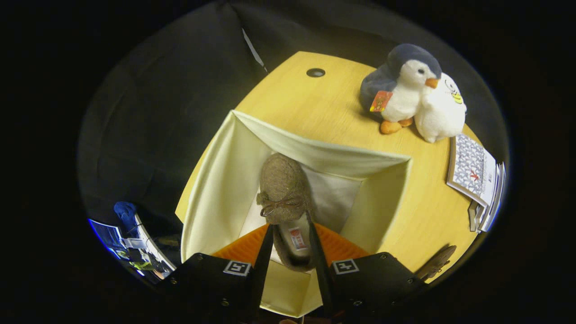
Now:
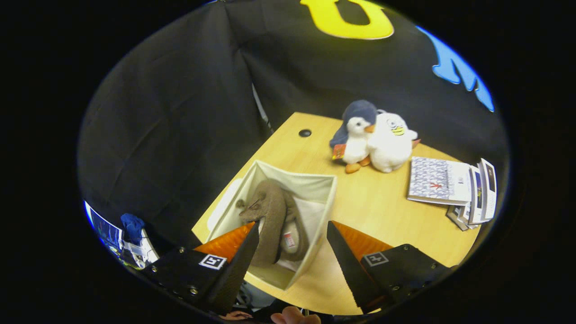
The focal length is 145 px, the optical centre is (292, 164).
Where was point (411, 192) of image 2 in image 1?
[454, 178]
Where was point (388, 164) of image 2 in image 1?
[437, 133]
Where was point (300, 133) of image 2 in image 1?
[309, 72]
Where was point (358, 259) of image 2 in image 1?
on the gripper
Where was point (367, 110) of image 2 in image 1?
[430, 57]
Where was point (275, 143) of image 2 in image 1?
[273, 85]
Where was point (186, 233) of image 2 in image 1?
hidden
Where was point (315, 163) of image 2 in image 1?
[334, 112]
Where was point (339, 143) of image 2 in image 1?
[383, 89]
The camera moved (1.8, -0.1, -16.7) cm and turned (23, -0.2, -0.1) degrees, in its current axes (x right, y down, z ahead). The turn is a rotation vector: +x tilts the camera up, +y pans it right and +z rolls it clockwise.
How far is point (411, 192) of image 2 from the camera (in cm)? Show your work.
Same point in image 1: (454, 178)
Lens distortion: too large to triangulate
Depth by eye ≈ 29.0 cm
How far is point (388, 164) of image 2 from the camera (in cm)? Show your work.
Same point in image 1: (437, 133)
Lens distortion: too large to triangulate
Depth by eye ≈ 34.8 cm
